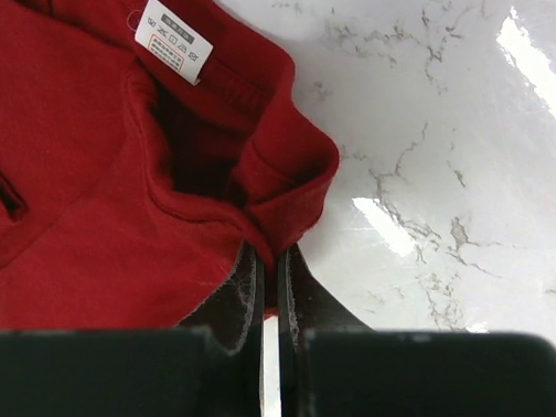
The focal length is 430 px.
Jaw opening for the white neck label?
1.6 centimeters.
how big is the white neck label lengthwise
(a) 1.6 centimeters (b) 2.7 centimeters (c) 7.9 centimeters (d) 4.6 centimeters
(b) 2.7 centimeters
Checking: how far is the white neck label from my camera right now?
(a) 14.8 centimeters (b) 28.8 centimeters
(a) 14.8 centimeters
